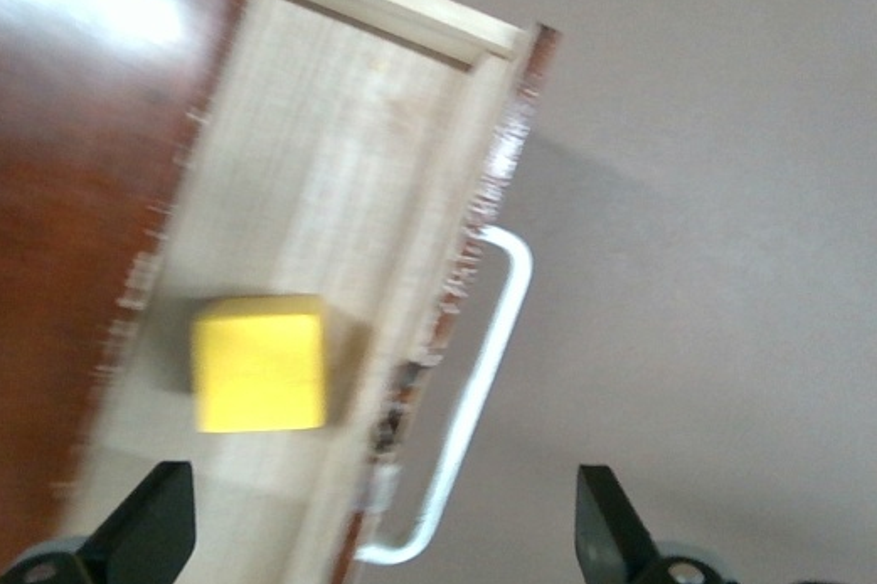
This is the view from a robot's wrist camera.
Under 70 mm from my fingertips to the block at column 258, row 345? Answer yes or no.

No.

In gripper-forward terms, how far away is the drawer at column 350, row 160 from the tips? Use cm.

13.9 cm.

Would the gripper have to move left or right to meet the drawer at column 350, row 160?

Left.

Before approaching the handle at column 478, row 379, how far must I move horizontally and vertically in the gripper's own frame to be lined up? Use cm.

Right by 4.7 cm, down by 5.2 cm.

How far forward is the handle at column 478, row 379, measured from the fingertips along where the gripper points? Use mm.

292 mm.

